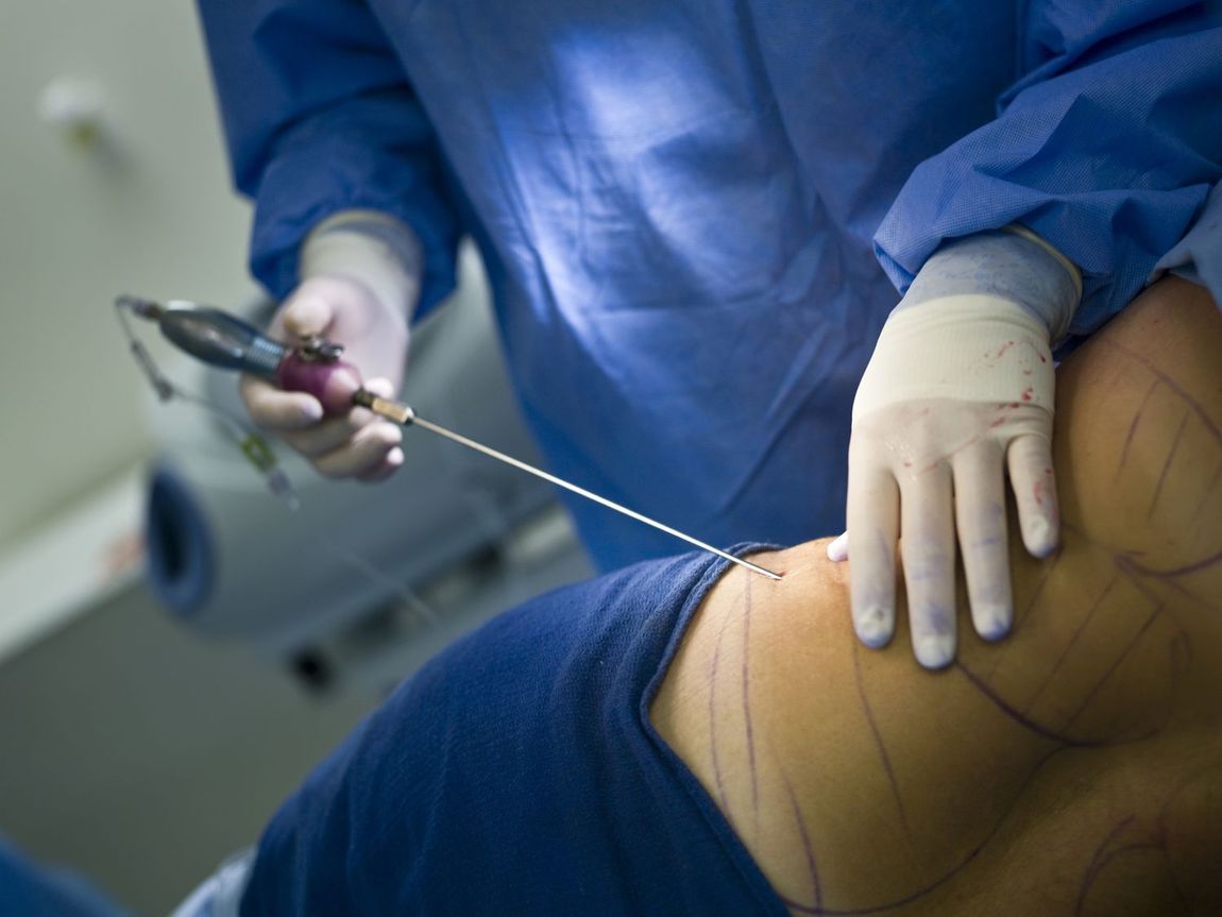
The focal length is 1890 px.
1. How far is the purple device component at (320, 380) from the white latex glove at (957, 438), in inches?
Approximately 15.2 inches.
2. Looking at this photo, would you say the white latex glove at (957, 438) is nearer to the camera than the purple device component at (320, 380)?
Yep.
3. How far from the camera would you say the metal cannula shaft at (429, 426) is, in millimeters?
About 1033 millimeters from the camera.
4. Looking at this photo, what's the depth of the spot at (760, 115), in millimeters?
It's 1041 millimeters away.
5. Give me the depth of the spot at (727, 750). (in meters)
Somewhere near 0.866 meters.
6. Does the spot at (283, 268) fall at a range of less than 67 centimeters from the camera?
Nope.
